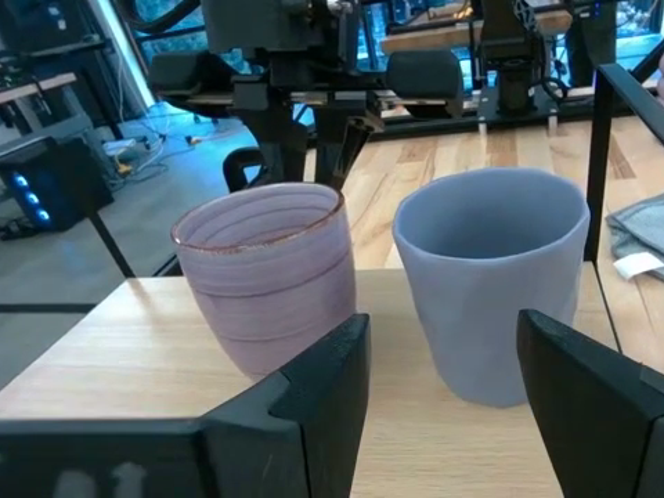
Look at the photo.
* **distance, fingertips to the dusty blue ceramic mug seen at (493,226):** 6.0 inches.
* **distance, fingertips to the purple mug seen at (264,246):** 4.3 inches.
